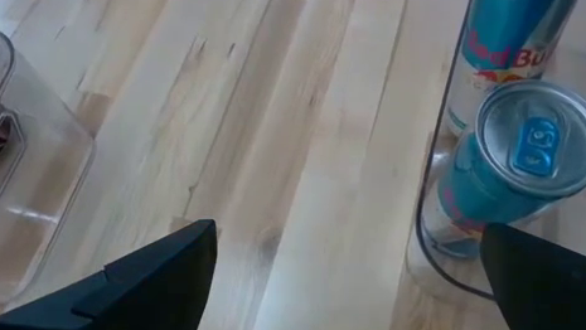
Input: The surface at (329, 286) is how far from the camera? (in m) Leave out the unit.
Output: 0.278
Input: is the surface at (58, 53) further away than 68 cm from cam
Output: No.
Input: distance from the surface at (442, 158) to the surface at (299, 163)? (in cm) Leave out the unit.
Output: 11.0
